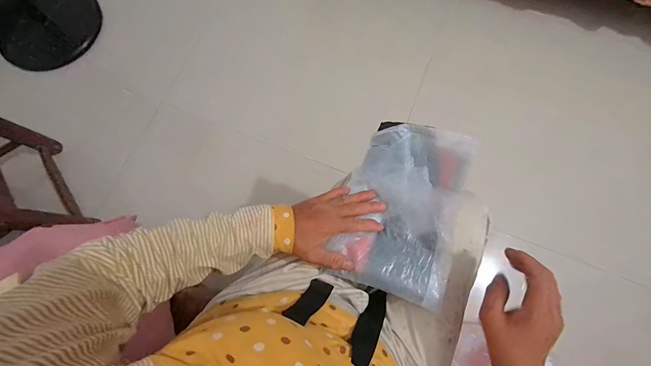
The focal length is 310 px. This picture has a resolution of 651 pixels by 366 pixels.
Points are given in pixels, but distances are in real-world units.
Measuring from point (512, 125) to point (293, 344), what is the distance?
1.43 metres

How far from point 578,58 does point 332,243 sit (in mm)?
1305

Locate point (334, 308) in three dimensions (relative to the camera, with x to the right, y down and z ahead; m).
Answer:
(0.012, 0.163, 0.403)

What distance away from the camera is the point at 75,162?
104.3cm

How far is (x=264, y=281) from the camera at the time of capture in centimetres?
44.5

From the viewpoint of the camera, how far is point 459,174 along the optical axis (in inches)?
16.65

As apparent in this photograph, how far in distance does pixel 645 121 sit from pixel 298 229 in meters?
1.53

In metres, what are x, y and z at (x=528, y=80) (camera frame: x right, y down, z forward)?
(0.837, -0.424, 1.277)

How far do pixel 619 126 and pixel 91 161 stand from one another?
2.00 meters

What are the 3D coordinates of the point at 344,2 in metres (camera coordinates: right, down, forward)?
(0.083, -0.771, 1.327)

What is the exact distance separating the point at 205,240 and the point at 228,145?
3.514 feet

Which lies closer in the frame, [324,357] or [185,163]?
[324,357]

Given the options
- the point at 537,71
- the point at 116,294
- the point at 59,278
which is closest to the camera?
the point at 59,278

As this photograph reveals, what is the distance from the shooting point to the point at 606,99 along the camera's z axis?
4.016 feet

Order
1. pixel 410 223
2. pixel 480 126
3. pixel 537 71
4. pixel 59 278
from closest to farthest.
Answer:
pixel 59 278, pixel 410 223, pixel 537 71, pixel 480 126

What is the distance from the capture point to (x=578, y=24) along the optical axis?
109.3 cm

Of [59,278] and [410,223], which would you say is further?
[410,223]

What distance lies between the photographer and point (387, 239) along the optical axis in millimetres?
438

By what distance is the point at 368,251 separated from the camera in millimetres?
435

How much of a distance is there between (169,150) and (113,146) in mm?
178

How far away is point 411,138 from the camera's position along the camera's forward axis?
46.6 centimetres

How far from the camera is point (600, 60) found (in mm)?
1125

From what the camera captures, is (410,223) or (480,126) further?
(480,126)
